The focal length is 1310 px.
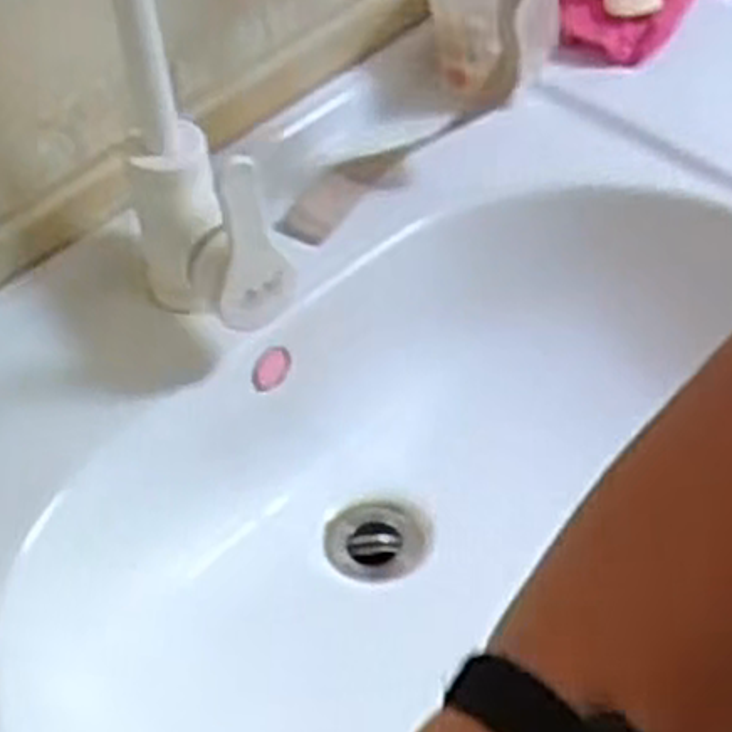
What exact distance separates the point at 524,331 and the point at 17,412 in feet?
1.111

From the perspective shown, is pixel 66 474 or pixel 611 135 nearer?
pixel 66 474

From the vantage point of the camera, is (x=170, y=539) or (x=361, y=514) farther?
(x=361, y=514)

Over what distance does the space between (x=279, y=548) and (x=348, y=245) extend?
0.198 m

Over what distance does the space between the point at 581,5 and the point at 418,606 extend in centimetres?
45.3

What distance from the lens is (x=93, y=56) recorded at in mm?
754

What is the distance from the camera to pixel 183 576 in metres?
0.759

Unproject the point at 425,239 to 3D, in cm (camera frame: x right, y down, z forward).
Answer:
(3.8, -8.2, 85.2)

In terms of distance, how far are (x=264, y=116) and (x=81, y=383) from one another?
241mm

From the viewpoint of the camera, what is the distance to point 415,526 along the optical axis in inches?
33.35

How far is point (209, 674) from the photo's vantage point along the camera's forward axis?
0.727 meters

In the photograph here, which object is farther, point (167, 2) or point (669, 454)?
point (167, 2)

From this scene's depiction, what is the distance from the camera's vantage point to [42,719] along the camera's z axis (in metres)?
0.639

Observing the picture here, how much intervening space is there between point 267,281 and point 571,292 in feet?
0.819

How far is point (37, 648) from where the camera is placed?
0.671 metres

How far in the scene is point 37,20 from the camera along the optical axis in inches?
28.03

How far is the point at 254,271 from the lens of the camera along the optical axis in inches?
27.75

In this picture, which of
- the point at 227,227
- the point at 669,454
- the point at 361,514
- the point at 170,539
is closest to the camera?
the point at 669,454

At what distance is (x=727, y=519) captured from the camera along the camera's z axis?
408 millimetres

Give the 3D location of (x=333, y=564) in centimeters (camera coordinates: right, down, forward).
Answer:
(-2.1, 12.5, 82.0)

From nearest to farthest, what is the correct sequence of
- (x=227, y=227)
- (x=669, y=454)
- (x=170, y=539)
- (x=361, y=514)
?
(x=669, y=454)
(x=227, y=227)
(x=170, y=539)
(x=361, y=514)

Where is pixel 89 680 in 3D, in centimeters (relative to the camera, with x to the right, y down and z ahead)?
(-14.6, 16.6, 67.8)

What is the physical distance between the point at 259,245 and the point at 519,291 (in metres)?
0.237
